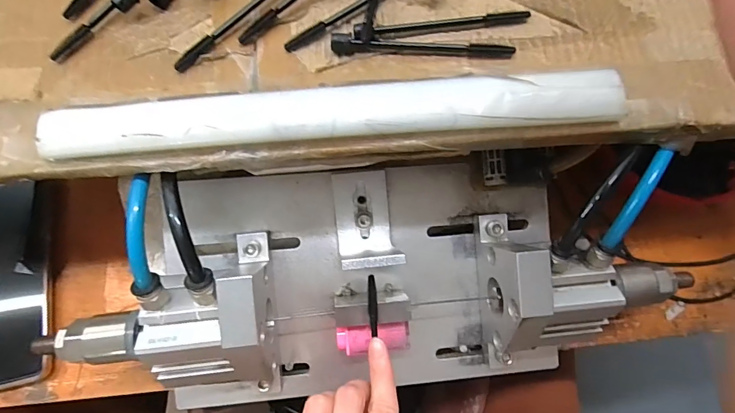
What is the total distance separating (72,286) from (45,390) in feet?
0.25

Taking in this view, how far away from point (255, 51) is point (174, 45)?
0.05 meters

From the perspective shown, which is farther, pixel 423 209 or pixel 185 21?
pixel 423 209

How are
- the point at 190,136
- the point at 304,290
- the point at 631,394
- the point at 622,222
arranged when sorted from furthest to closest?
the point at 631,394, the point at 304,290, the point at 622,222, the point at 190,136

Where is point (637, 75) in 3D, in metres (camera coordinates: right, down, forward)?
(0.147, -0.071, 0.218)

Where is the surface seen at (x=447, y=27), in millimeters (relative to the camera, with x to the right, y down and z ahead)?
(46, -103, 229)

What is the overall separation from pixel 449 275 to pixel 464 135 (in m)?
0.12

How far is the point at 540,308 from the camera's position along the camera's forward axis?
228 mm

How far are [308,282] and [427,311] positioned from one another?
8.8 centimetres

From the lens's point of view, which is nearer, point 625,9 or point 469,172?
point 625,9

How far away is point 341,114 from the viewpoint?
0.652 ft

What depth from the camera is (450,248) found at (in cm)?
29.2

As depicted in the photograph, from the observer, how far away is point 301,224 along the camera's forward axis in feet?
0.94

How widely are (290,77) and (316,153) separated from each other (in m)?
0.05

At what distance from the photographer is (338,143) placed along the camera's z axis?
0.676 ft

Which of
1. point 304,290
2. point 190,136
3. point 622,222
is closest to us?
point 190,136

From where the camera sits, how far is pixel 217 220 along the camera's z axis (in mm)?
282

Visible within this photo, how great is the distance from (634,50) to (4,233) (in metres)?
0.55

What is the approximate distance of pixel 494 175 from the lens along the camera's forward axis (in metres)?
0.27

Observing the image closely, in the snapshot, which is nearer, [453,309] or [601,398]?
[453,309]

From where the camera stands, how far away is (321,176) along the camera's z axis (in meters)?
0.28

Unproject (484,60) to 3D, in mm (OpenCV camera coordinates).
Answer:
(65, -80, 220)

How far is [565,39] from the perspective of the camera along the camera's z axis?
0.23m
